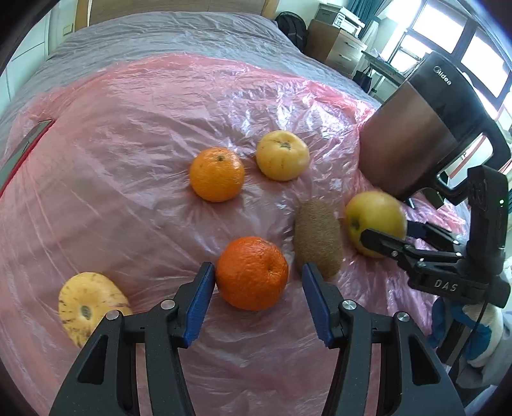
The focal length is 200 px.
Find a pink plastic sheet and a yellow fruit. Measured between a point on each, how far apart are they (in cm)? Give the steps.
Pink plastic sheet: pixel (102, 197), depth ~ 11.7 cm
Yellow fruit: pixel (281, 153), depth ~ 16.8 cm
Difference in the image plane ~ 14.7 cm
Depth difference = 16.8 - 11.7 = 5.1 cm
Distance = sqrt(difference in the image plane**2 + depth difference**2) = sqrt(14.7**2 + 5.1**2) = 15.6 cm
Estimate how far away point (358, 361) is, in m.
0.04
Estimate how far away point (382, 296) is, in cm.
15.2
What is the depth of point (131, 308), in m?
0.10
